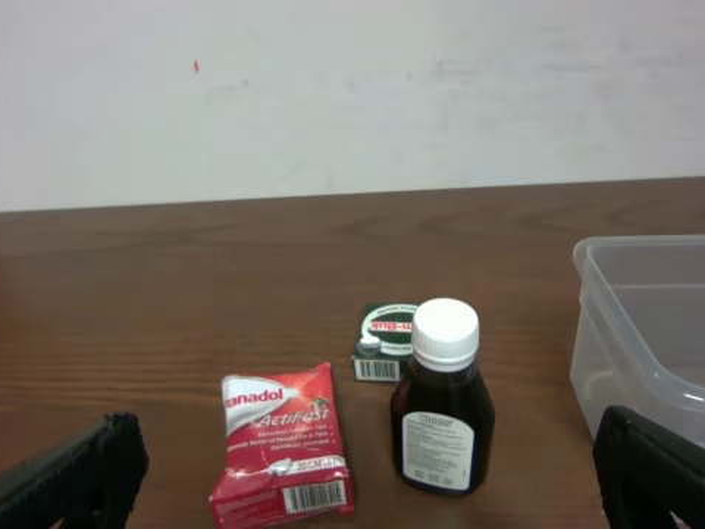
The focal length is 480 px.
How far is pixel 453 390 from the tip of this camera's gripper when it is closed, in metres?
0.13

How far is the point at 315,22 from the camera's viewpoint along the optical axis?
0.52m

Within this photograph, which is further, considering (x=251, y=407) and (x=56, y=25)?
(x=56, y=25)

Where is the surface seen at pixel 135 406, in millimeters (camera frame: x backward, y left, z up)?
(-331, 150, -98)

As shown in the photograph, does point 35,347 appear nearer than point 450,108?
Yes

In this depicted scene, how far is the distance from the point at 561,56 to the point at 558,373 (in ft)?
1.24

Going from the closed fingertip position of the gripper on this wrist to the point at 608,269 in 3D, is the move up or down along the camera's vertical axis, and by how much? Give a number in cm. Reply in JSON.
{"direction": "up", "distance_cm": 3.1}

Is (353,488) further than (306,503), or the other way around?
(353,488)

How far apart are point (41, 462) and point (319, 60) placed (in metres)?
0.54

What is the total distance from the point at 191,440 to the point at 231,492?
0.260 feet

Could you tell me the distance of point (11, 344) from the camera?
40.0 centimetres

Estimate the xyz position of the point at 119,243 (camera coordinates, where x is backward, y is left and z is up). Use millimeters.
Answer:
(-547, 266, 24)

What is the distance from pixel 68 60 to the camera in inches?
21.59

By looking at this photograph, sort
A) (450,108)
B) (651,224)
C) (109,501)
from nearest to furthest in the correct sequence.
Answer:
(109,501)
(651,224)
(450,108)

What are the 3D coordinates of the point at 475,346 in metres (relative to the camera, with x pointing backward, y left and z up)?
(-0.211, -0.054, -0.036)

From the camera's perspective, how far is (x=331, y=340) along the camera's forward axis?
0.38 meters

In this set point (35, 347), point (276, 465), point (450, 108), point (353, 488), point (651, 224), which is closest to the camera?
point (276, 465)

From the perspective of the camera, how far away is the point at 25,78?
560 mm

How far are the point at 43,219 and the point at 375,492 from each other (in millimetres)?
578

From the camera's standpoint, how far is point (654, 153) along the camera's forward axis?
57.9 centimetres

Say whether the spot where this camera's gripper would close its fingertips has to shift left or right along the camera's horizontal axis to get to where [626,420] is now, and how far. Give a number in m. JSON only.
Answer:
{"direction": "right", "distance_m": 0.049}

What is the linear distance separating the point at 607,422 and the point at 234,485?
19.8 cm

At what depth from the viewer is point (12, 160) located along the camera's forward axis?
614mm

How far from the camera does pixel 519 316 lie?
384 mm

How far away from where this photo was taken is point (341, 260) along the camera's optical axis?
0.48 meters

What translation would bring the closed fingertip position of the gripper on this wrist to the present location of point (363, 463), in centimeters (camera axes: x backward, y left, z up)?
(-18.4, -0.6, -8.3)
